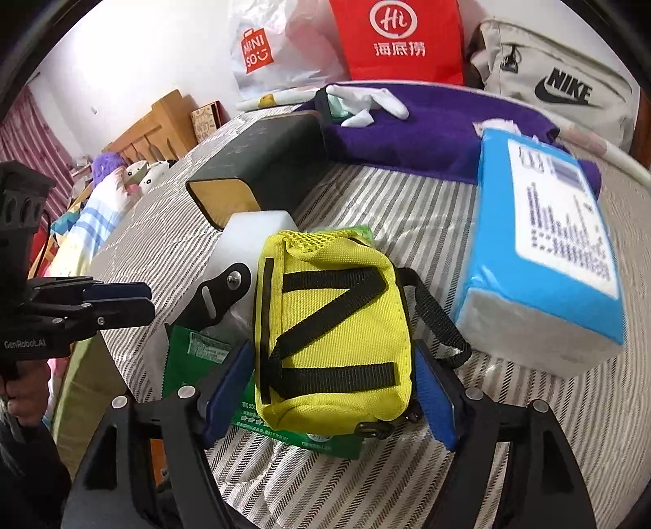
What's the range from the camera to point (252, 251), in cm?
approximately 14.9 centimetres

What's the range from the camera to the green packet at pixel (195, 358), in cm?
approximately 12.6 centimetres

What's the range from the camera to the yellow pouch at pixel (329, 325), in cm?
approximately 11.3 centimetres

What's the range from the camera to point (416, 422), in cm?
approximately 10.6 centimetres

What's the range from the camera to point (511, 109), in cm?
approximately 22.3 centimetres

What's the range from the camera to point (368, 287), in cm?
approximately 11.9 centimetres

